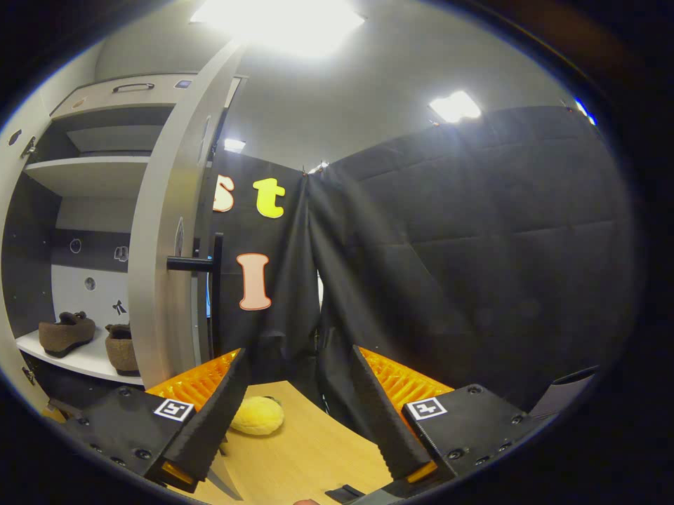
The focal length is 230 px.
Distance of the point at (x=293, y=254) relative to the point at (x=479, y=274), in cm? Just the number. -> 96.6
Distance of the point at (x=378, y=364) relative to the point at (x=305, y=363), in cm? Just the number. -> 120.6
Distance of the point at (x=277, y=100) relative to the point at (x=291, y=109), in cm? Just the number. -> 12.9
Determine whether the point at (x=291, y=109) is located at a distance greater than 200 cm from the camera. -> No
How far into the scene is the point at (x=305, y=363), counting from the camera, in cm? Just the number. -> 112.4
